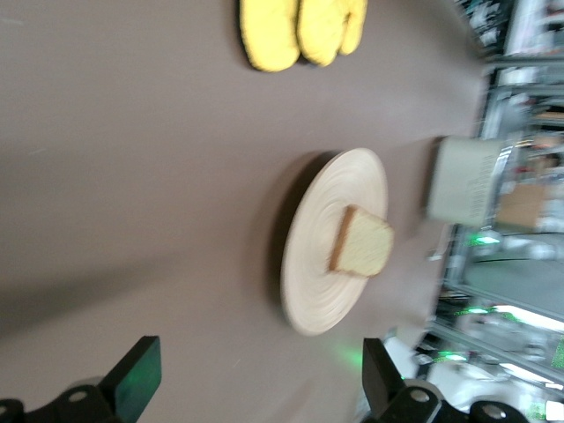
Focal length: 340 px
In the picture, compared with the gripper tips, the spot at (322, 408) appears lower.
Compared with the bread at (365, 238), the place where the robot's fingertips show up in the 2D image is lower.
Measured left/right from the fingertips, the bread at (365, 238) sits 148 mm to the right.
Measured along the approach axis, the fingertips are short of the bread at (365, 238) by 423 mm.
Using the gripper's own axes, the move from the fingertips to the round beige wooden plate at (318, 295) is 63 mm to the right, 99 mm down and 373 mm forward.
